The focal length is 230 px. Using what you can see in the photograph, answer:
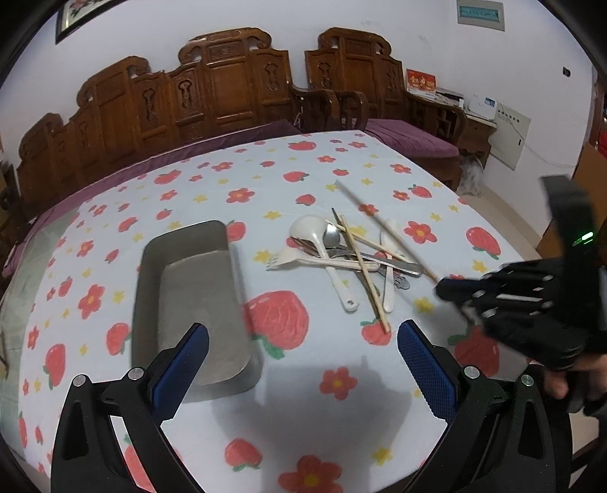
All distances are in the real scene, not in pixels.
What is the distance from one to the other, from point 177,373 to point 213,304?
0.646 feet

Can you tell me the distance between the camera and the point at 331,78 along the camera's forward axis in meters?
1.090

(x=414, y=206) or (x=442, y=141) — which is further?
(x=442, y=141)

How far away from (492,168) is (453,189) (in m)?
0.607

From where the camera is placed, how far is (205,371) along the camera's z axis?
0.678 ft

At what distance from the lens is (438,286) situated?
0.625 ft

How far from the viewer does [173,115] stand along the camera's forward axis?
0.950 m

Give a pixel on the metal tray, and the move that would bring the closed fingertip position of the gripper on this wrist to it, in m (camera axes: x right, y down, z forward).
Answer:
(189, 296), offset (-0.145, 0.014, 0.140)

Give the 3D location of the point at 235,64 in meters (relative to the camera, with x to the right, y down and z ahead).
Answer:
(-0.370, -1.058, 0.907)

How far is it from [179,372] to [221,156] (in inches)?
24.90

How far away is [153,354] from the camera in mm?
204

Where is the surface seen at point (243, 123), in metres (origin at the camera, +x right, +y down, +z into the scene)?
(-0.329, -0.744, 1.101)

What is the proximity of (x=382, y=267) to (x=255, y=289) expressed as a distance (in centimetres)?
16.7

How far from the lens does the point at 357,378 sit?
0.204 meters

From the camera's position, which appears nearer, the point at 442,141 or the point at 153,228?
the point at 153,228

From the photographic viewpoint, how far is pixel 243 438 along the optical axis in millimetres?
163

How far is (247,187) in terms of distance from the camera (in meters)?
0.448
